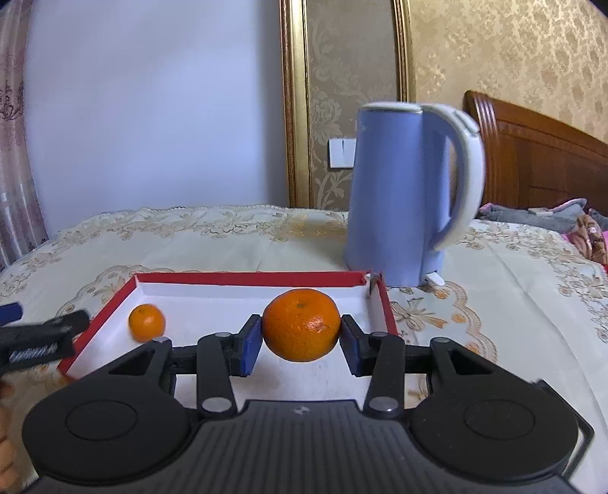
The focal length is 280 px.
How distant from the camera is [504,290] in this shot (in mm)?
329

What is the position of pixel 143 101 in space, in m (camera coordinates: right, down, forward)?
(-0.572, -0.554, 0.809)

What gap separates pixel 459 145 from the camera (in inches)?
9.57

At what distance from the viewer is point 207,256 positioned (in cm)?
46.0

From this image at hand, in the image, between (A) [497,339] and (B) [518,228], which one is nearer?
(A) [497,339]

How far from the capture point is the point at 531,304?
291mm

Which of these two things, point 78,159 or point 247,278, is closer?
point 247,278

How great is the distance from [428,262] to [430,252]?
1.4cm

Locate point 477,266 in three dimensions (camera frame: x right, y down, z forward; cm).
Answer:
(28.2, 2.1, 39.1)

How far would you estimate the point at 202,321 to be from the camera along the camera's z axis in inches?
12.14

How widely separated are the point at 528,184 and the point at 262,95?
1.028 m

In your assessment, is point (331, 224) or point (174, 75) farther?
point (174, 75)

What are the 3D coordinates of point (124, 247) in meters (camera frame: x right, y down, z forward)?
(-0.368, -0.013, 0.512)

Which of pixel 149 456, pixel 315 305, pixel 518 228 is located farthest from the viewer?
pixel 518 228

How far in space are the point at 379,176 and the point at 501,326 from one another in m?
0.235

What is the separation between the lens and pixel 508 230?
512mm

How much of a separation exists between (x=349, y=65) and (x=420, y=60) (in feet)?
0.882

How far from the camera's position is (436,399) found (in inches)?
2.13

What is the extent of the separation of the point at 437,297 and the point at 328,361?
0.175 meters

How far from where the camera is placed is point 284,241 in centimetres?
49.6

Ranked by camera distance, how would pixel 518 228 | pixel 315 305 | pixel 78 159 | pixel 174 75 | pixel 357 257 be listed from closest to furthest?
pixel 315 305 → pixel 357 257 → pixel 518 228 → pixel 174 75 → pixel 78 159

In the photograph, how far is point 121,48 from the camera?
2.288ft

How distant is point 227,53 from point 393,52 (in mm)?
543
